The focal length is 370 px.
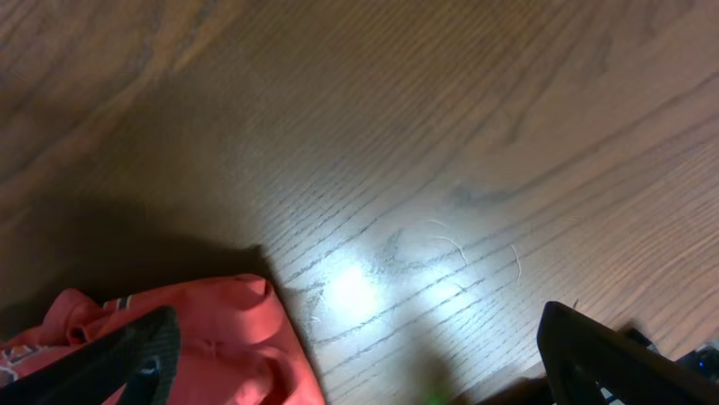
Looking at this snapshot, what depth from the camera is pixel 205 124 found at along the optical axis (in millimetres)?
244

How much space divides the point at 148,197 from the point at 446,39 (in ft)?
0.756

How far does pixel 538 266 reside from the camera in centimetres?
29.0

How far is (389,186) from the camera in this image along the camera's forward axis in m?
0.264

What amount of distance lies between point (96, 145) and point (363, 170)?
0.182 metres

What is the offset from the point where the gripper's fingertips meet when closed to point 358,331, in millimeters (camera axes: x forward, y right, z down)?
(204, 2, 72)

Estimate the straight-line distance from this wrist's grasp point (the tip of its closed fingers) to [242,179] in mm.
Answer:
187

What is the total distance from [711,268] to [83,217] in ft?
1.616

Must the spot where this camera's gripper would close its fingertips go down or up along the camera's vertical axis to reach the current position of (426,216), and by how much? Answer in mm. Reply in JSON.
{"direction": "up", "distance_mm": 23}

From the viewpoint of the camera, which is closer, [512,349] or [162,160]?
[162,160]

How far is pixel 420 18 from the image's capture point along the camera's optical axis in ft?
0.759

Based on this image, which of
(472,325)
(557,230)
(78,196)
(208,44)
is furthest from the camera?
(472,325)

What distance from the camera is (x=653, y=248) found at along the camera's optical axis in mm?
291

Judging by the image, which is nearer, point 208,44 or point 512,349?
point 208,44

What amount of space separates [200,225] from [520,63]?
25.0cm

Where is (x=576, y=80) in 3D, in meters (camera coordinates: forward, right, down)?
(0.248, 0.151, -0.083)

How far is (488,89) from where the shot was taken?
0.810ft

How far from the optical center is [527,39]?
238 mm

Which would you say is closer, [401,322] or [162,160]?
[162,160]

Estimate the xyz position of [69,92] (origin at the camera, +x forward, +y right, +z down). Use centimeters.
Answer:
(23.3, -18.6, -7.0)

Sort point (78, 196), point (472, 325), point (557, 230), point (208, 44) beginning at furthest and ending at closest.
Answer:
1. point (472, 325)
2. point (557, 230)
3. point (78, 196)
4. point (208, 44)

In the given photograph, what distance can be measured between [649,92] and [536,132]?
0.083m

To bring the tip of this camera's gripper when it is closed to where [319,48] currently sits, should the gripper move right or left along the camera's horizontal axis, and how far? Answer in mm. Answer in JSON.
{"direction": "left", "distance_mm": 23}

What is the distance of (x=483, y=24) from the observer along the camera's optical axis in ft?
0.768

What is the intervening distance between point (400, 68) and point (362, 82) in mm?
27

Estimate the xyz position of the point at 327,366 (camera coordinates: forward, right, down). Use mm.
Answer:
(307, -24, 140)

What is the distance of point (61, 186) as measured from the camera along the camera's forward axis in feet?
0.823
